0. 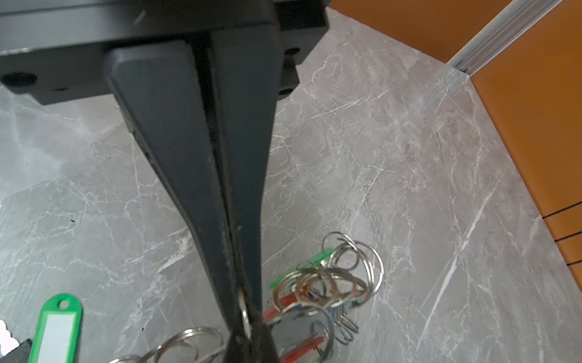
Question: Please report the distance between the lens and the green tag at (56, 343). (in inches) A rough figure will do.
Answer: 7

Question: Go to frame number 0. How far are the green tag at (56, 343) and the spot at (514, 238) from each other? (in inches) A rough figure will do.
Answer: 21

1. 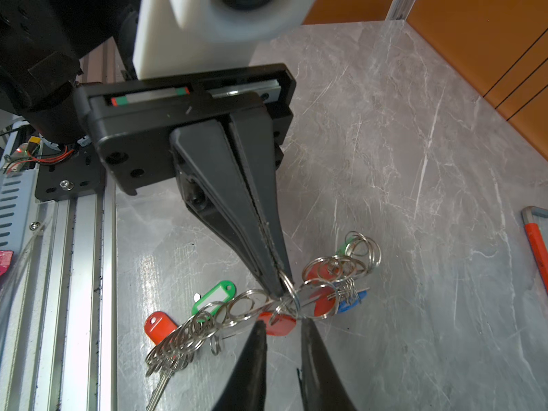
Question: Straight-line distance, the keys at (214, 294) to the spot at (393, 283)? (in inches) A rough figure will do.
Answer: 8

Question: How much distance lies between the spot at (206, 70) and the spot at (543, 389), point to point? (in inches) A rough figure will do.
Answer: 17

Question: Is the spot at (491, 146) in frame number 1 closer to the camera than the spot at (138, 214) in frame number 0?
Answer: No

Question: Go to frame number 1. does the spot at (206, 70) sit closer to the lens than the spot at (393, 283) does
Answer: Yes

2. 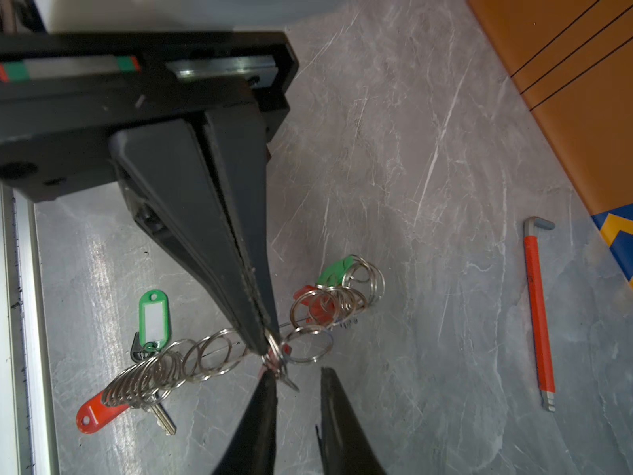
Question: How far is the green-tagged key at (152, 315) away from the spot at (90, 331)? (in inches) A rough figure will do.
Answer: 2

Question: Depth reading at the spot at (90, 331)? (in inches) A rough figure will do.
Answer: 8

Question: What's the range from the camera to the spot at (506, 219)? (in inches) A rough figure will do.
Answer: 16

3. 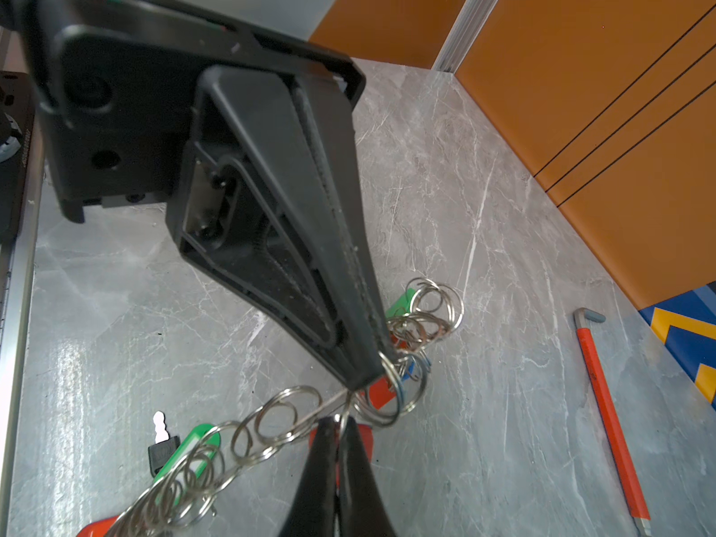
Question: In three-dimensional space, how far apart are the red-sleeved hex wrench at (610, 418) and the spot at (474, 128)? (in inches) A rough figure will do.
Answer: 19

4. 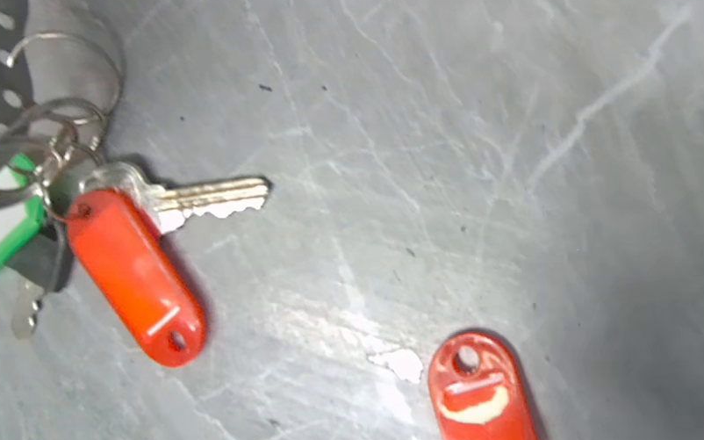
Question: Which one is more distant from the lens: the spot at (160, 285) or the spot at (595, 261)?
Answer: spot at (160, 285)

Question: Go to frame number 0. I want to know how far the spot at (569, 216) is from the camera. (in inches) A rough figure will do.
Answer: 23

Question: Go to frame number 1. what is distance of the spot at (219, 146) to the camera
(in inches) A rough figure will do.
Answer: 4

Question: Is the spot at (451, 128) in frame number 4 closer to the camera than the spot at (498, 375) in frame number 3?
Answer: Yes

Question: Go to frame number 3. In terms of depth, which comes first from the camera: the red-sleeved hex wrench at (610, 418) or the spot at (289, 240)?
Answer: spot at (289, 240)

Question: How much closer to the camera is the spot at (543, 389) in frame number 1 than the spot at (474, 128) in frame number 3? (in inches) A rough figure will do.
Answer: 14

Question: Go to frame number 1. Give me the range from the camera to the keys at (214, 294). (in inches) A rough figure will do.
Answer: 10

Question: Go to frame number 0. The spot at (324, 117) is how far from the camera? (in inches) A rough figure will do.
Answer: 16

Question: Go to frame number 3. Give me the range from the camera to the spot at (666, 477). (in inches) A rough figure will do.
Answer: 14

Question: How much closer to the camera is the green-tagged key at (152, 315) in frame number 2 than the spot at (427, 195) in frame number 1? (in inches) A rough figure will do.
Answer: 4

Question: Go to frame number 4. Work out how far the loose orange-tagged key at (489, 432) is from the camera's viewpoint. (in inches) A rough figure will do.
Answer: 5

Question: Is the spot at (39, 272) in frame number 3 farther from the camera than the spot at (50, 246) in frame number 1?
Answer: No

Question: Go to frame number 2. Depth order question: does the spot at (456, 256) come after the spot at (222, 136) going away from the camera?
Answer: Yes

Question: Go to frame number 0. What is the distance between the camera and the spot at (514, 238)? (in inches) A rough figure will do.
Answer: 19

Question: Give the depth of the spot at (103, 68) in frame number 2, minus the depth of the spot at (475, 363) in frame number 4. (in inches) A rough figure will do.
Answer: -3

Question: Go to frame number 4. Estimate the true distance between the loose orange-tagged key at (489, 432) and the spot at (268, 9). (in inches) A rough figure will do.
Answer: 4

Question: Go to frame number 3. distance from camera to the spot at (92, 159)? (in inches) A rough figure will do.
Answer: 3

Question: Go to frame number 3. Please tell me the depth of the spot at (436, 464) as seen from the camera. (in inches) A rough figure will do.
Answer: 10

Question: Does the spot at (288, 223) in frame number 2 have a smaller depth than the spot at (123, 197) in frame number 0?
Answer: No

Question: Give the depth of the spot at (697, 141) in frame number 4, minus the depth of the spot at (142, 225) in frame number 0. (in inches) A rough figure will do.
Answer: -5

